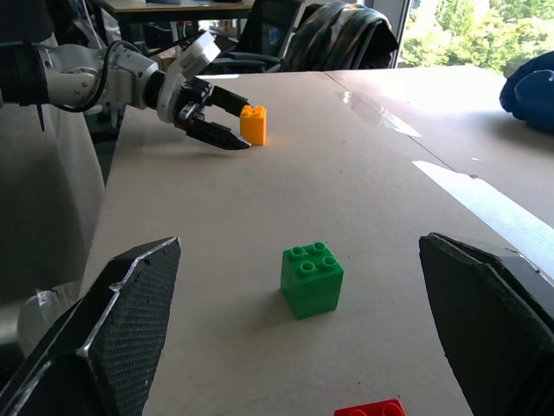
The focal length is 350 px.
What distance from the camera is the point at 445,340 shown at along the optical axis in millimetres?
86

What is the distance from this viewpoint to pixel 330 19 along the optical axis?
1039mm

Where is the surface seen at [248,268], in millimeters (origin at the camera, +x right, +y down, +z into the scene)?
(-22, 47, 269)

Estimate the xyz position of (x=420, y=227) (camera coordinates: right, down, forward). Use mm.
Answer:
(129, 18, 315)

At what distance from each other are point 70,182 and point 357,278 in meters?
0.680

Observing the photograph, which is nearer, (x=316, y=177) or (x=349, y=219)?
(x=349, y=219)

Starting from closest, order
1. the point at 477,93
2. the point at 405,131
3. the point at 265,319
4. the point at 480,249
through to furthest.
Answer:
1. the point at 480,249
2. the point at 265,319
3. the point at 405,131
4. the point at 477,93

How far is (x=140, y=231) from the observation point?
30.1 centimetres

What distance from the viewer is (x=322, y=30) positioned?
1.043 metres

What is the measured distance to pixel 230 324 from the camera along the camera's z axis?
0.750 feet

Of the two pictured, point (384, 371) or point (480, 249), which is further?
point (384, 371)

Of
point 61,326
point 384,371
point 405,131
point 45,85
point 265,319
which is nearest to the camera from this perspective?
point 61,326

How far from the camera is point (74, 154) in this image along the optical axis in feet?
2.474

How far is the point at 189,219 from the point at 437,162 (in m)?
0.299

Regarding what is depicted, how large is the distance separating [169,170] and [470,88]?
0.611 meters

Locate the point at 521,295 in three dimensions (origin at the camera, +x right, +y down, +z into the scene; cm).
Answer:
(4.6, 1.7, 6.6)

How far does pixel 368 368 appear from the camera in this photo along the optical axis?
206mm

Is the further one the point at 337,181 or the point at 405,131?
the point at 405,131

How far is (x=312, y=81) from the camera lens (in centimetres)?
68.8

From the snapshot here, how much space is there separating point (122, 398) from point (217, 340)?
0.162m

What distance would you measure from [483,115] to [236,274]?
506 millimetres

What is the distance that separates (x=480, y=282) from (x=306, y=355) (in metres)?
0.161

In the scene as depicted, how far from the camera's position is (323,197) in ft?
1.150
